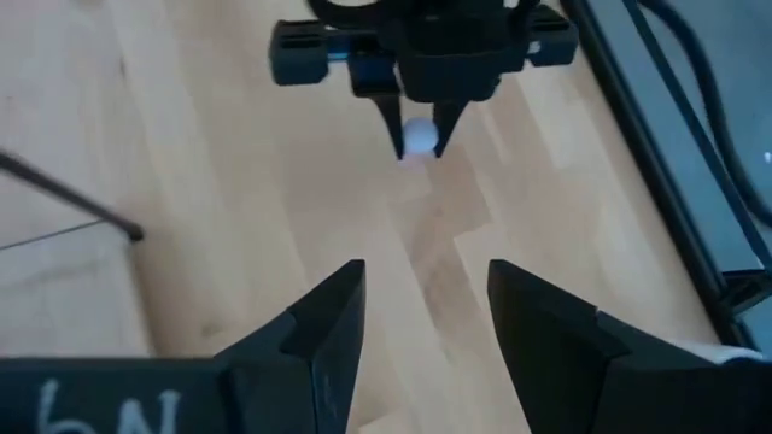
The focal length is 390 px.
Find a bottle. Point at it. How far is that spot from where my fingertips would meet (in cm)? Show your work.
Where the fingertips would meet: pixel (424, 282), depth ≈ 10.9 cm
Bottle: pixel (419, 135), depth ≈ 28.2 cm
Forward = object depth - fingertip depth = 28.2 - 10.9 = 17.3 cm
Right of the fingertips ≈ 1.3 cm
Down from the fingertips ≈ -7.6 cm
Distance = sqrt(forward^2 + right^2 + down^2) = sqrt(17.3^2 + 1.3^2 + (-7.6)^2) = 18.9 cm
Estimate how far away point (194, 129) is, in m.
0.355
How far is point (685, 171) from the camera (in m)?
0.468
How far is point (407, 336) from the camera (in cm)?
35.4
